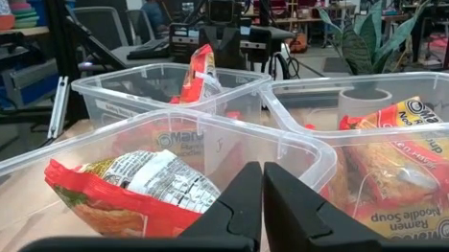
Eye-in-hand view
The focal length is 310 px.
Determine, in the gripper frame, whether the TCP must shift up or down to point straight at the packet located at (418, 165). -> In gripper coordinates, the vertical direction toward the packet located at (418, 165) is down.
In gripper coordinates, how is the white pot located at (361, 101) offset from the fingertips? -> In the gripper's frame, the offset from the fingertips to the white pot located at (361, 101) is 0.170 m right, 0.067 m down and 0.320 m forward.
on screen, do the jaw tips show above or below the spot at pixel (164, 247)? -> In the picture, the jaw tips are above the spot at pixel (164, 247).
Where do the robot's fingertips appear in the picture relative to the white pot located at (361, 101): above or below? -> In the picture, the robot's fingertips are below the white pot located at (361, 101).
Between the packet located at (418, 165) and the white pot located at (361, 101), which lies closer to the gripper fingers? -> Between the packet located at (418, 165) and the white pot, my fingertips are closest to the packet.
